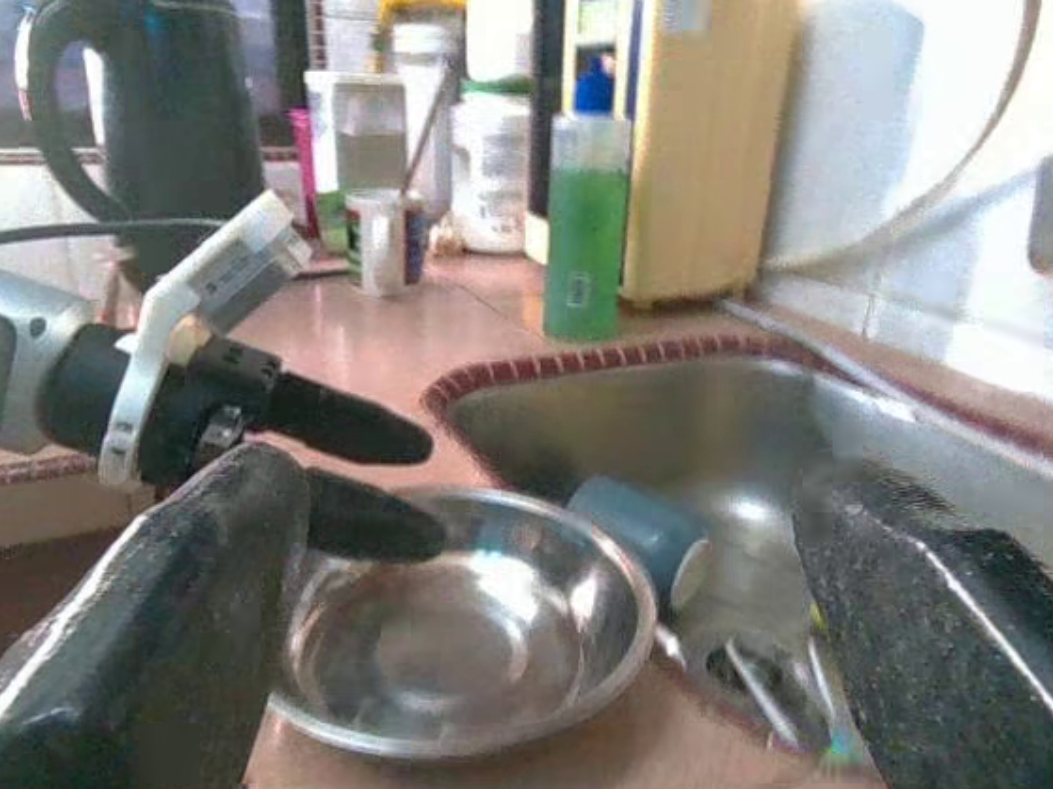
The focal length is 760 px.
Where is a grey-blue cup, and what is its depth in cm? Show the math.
Location: (654, 528)
Opposite edges: (603, 477), (699, 585)
Size in pixels = sqrt((699 - 603)**2 + (585 - 477)**2) = 144 px
Real size ~ 10.1 cm
Depth = focal length * real size / size in pixels = 760 * 10.1 / 144 = 53.3 cm
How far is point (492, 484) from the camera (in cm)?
39.0
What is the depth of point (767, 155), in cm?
65.3
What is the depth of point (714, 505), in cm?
63.0
